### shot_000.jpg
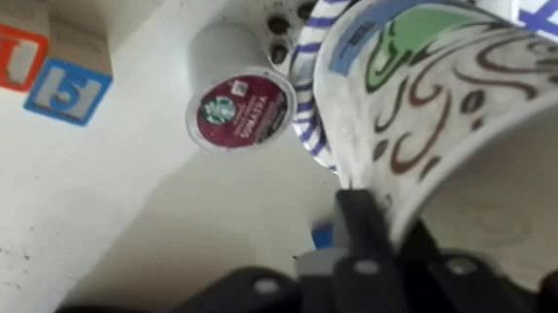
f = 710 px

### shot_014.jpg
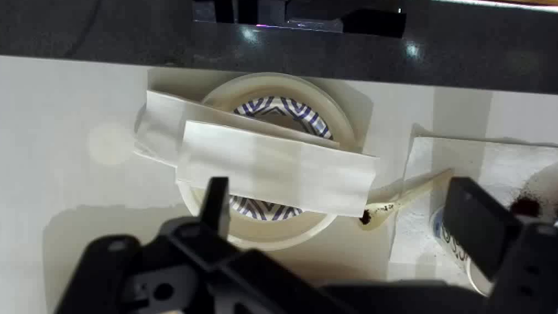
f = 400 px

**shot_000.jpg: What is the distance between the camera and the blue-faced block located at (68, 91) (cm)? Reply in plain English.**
About 29.1 centimetres from the camera.

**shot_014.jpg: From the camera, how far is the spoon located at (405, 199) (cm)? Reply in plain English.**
Somewhere near 53.9 centimetres.

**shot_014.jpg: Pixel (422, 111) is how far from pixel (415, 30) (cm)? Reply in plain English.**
approx 84.8 centimetres

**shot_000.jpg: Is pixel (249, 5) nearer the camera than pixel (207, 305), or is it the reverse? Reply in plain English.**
It looks like pixel (207, 305) is nearer.

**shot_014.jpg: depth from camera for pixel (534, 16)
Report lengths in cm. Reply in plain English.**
Pixel (534, 16) sits about 130.4 centimetres away.

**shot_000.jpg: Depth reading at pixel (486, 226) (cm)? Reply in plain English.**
The depth is 21.5 centimetres.

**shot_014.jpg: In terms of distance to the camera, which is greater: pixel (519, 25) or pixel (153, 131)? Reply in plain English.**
pixel (519, 25)

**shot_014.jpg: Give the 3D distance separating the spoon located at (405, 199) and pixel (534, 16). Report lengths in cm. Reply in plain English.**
About 111.3 centimetres.

